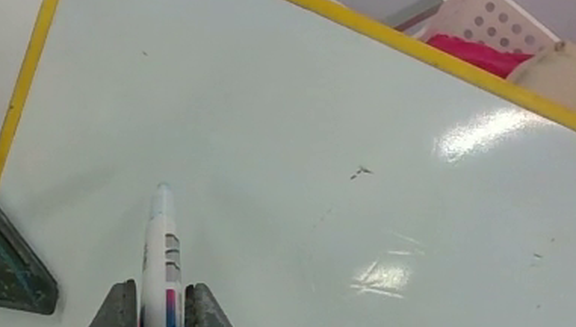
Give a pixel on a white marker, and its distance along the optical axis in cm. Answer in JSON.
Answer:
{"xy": [164, 233], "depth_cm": 17.4}

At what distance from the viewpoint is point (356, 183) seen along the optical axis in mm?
251

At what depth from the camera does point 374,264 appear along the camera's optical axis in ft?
0.837

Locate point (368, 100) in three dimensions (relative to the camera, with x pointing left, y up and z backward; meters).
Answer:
(-0.027, 0.022, -0.246)

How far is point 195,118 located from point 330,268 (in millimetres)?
78

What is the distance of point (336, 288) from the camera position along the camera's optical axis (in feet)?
0.847

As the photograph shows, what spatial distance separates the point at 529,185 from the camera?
0.802 ft

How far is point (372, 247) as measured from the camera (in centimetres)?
25.4

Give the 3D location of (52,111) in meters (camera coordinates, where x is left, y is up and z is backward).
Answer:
(0.096, 0.022, -0.258)

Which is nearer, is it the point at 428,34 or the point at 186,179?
the point at 186,179

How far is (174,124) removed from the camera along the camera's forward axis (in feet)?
0.833

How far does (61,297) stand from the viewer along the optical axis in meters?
0.275

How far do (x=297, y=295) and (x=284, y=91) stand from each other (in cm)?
8.0

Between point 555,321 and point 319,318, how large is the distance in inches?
3.29

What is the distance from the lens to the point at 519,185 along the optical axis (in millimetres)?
245

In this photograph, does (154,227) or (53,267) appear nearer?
(154,227)

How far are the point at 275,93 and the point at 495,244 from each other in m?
0.096

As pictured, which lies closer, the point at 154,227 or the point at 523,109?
the point at 154,227
